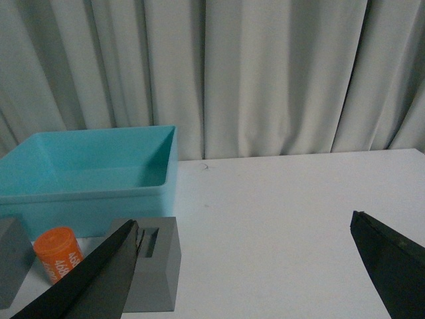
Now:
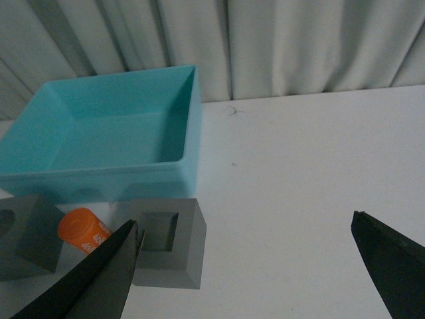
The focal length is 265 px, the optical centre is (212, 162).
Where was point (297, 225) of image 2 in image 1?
[266, 252]
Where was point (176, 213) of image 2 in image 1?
[157, 229]
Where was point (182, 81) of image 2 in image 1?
[162, 138]
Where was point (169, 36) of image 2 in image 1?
[156, 100]
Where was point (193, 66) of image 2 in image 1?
[173, 126]
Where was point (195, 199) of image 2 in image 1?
[174, 217]
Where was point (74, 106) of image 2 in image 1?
[58, 157]
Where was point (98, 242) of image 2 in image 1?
[72, 263]
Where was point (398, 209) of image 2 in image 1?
[350, 236]
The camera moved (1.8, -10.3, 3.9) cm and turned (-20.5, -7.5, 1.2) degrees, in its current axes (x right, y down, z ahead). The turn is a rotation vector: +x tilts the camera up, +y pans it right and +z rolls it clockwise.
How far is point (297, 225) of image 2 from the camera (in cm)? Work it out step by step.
In image 1: (266, 252)
Lens distortion: small
Corrected for the turn = (266, 252) rotated by (20.5, 7.5, -1.2) degrees = (301, 154)
Parallax in y = 154 - 225 = -71 px
Pixels from centre = 154 - 162 = -8 px
Depth = (focal length · move down - pixels from centre · move ahead) / parallax = (265 · (-10.3) - (-8) · 3.9) / (-71) = (-2729.5 - (-31.2)) / (-71) = -2698.3 / (-71) = 38.0 cm
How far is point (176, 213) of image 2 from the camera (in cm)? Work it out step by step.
In image 1: (157, 229)
Lens distortion: small
Corrected for the turn = (157, 229) rotated by (20.5, 7.5, -1.2) degrees = (194, 133)
Parallax in y = 133 - 213 = -80 px
Pixels from centre = 133 - 162 = -29 px
Depth = (focal length · move down - pixels from centre · move ahead) / parallax = (265 · (-10.3) - (-29) · 3.9) / (-80) = (-2729.5 - (-113.1)) / (-80) = -2616.4 / (-80) = 32.7 cm
